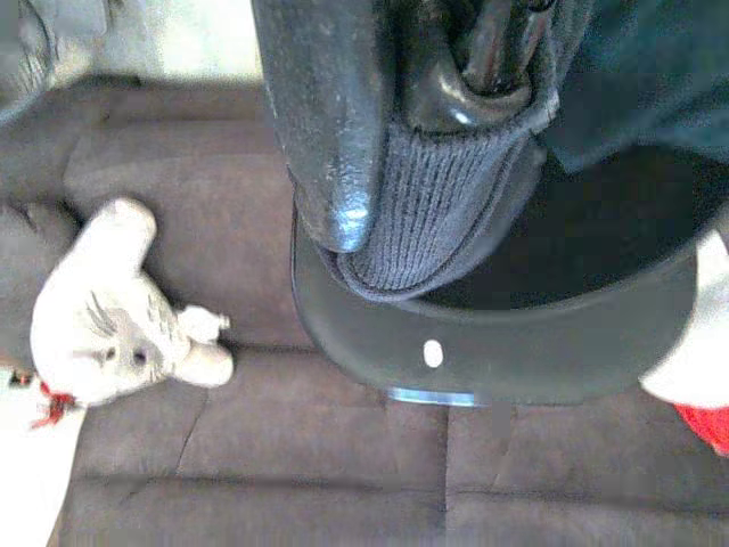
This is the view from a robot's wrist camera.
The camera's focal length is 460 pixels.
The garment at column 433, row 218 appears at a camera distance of 0.073 m.
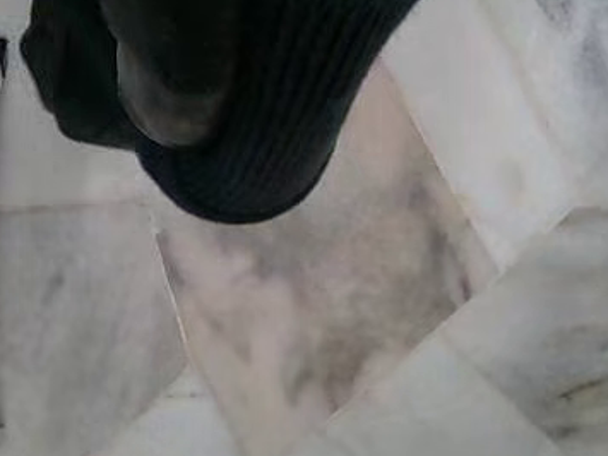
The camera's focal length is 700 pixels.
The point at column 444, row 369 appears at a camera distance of 0.814 m.
